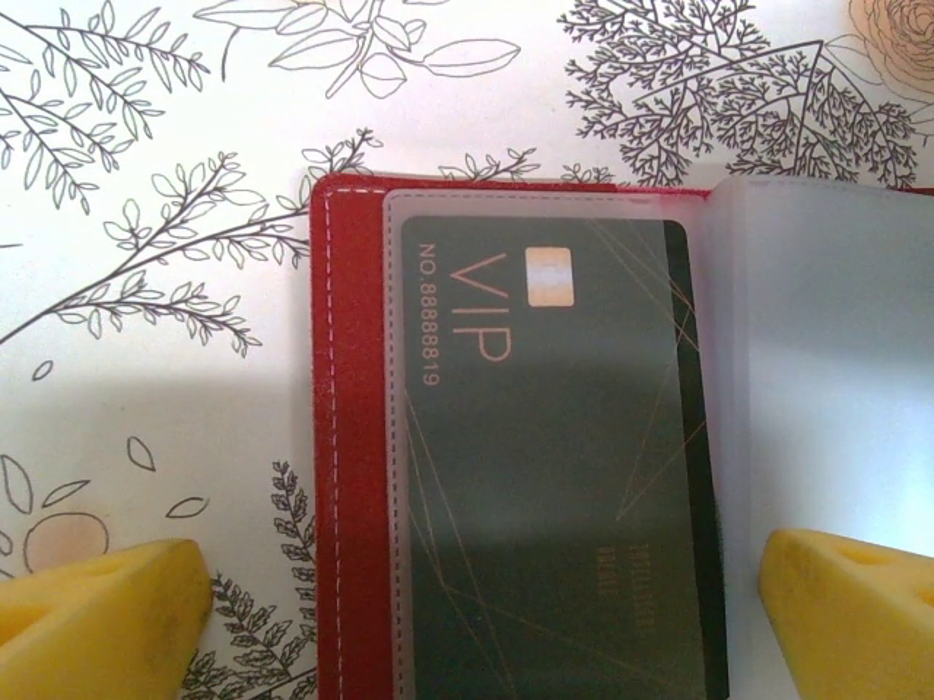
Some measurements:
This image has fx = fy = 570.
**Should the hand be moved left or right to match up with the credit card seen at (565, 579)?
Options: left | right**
right

